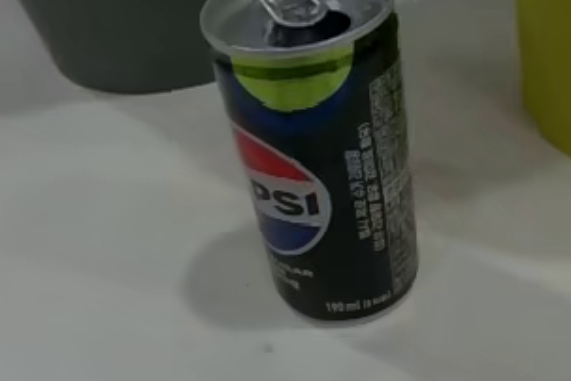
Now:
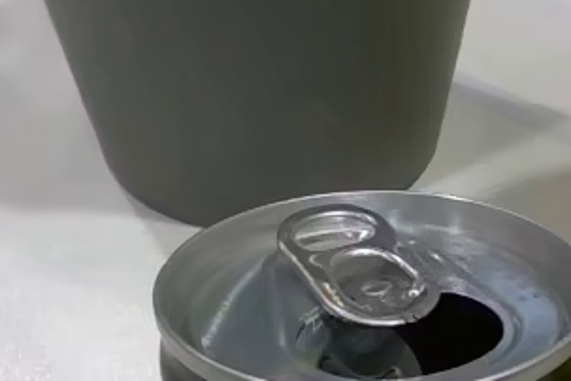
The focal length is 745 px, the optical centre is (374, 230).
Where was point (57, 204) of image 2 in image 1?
[34, 105]
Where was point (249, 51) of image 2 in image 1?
out of view
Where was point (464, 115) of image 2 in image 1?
out of view
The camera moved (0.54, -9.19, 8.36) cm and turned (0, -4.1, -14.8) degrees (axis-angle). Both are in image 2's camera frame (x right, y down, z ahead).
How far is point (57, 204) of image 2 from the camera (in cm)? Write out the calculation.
Match in image 1: (34, 105)
Lens distortion: small
With the camera's turn undone = (34, 105) rotated by (0, 4.1, 14.8) degrees = (137, 35)
Parallax in y = 35 - 204 = -169 px
Pixels from centre = 35 - 230 = -195 px
Depth = (focal length * move down - pixels from centre * move ahead) / parallax = (745 * (-9.19) - (-195) * 8.36) / (-169) = (-6846.55 - (-1630.2)) / (-169) = -5216.35 / (-169) = 30.9 cm
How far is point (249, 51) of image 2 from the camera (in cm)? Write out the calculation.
Match in image 1: out of view, so can't triangulate
Depth by eye ~ 23.9 cm
